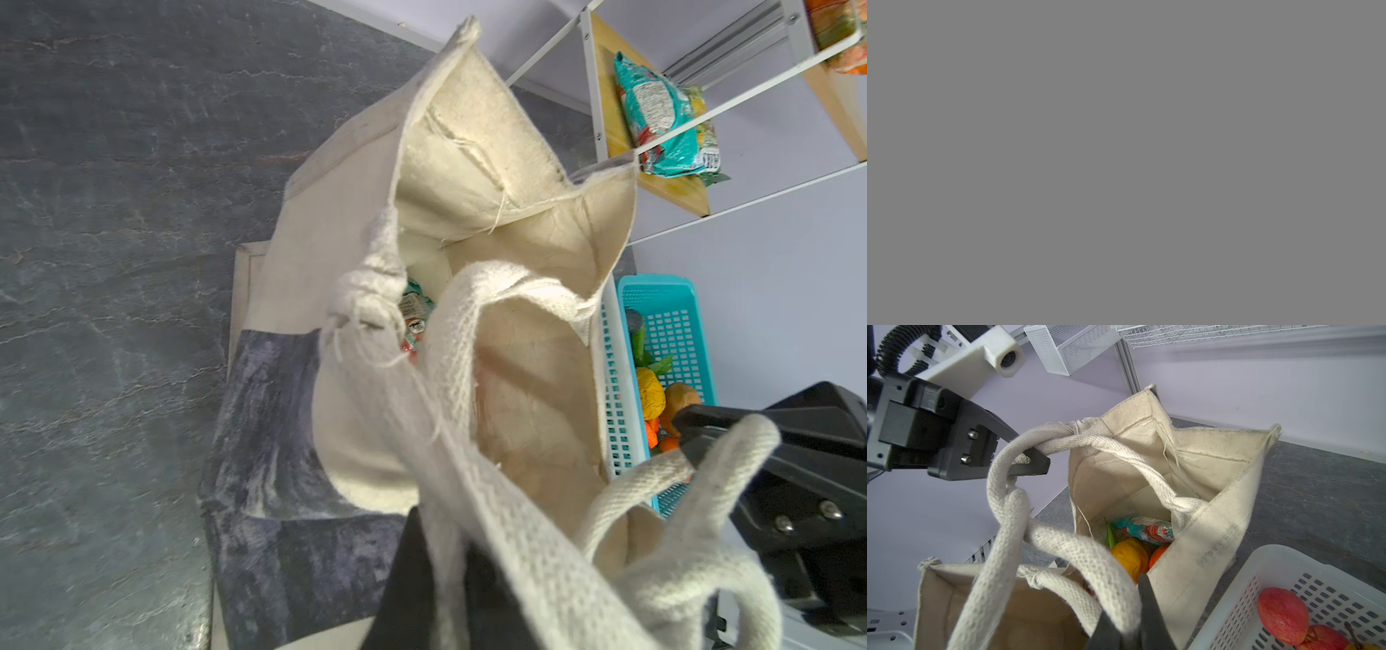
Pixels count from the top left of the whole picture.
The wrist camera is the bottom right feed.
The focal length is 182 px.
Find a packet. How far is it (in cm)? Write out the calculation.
Location: (1145, 528)
Opposite edges: (1141, 539), (1145, 517)
Size in pixels = sqrt((1145 - 1141)**2 + (539 - 517)**2) = 22 px
Physical size ~ 3.6 cm
Distance from the camera = focal length * physical size / size in pixels = 182 * 3.6 / 22 = 29.8 cm
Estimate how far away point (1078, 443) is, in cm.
19.6
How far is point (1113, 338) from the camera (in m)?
0.476
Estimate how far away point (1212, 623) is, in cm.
21.3
